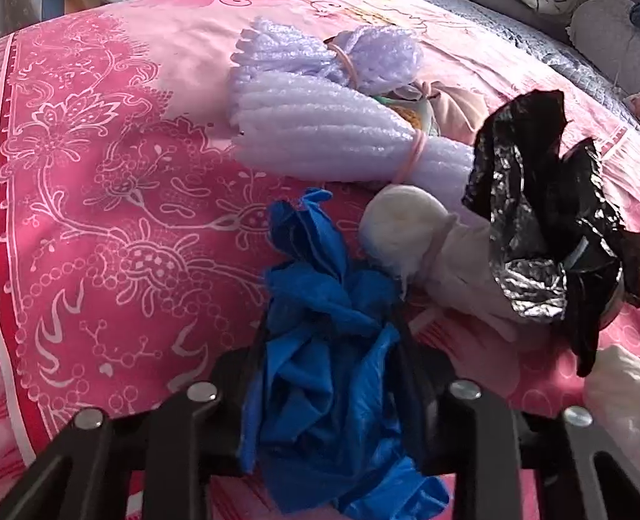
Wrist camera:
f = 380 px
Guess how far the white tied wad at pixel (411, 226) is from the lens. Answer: 0.130 m
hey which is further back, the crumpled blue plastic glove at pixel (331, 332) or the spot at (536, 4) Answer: the spot at (536, 4)
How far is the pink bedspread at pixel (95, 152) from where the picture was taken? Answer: 0.172 m
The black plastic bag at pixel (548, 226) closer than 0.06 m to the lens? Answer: no
